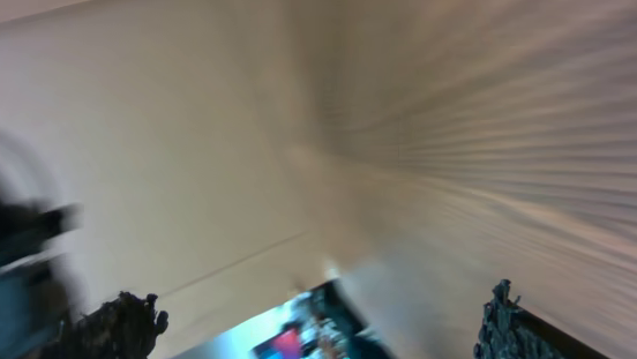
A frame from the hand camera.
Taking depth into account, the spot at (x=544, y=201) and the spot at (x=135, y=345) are 18.1 centimetres apart.
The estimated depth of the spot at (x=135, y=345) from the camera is 8.5 centimetres.
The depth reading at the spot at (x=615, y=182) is 14.3 centimetres.
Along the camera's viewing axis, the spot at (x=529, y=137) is 17.2 centimetres out.
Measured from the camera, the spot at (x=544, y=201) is 18.0 centimetres away.
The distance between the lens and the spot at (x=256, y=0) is 46.6 centimetres.
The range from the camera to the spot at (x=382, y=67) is 26.4 centimetres.
